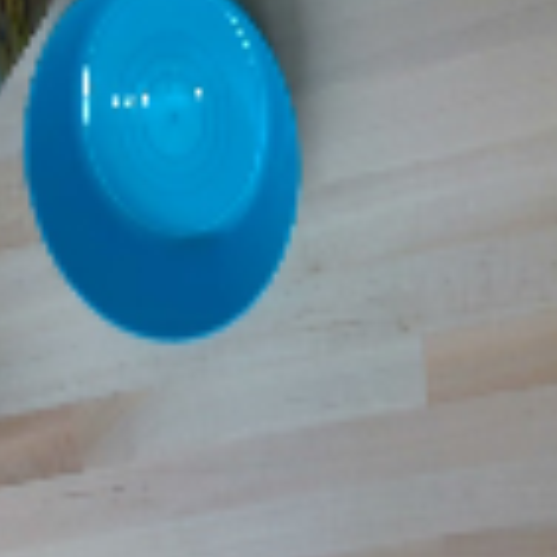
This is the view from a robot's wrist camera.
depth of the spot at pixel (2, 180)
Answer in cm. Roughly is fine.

35 cm

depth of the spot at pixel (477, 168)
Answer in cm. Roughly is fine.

35 cm

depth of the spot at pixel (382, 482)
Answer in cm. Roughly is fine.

43 cm

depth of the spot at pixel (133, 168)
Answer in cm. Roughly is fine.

35 cm

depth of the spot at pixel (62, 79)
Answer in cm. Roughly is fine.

32 cm

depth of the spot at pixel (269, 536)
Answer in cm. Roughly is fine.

45 cm

